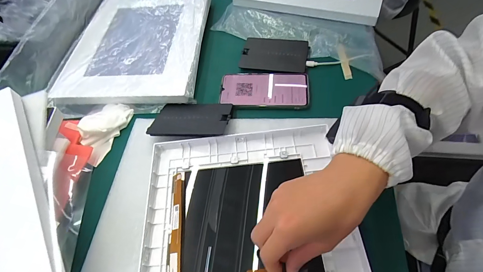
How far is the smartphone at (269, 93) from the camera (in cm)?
46.1
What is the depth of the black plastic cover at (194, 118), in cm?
42.8
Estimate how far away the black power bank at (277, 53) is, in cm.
51.1
